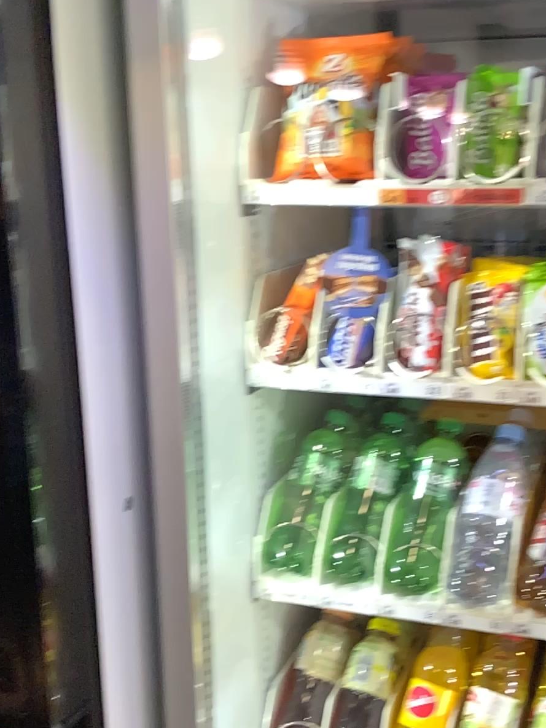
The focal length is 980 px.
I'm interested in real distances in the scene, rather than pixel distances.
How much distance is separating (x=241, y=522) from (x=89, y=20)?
23.8 inches

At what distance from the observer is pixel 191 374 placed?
1130 millimetres

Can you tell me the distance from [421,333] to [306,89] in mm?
293

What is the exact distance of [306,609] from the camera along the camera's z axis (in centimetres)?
133

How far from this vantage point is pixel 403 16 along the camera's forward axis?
115cm

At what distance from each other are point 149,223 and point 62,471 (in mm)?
263

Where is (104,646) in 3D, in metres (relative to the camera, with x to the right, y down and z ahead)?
(-0.18, 0.30, 1.06)

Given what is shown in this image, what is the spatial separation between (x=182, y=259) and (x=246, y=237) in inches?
3.4

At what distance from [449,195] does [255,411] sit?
1.19 feet

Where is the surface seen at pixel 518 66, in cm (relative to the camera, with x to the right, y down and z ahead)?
(30, -36, 118)

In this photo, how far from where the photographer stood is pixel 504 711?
3.93 feet

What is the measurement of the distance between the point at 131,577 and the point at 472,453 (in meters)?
0.58

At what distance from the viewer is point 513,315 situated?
1057mm

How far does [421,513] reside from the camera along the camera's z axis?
48.3 inches

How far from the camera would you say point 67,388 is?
37.8 inches

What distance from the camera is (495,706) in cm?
120

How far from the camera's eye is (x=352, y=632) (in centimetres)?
134

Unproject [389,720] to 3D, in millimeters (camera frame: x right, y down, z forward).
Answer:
(149, 457, 1237)
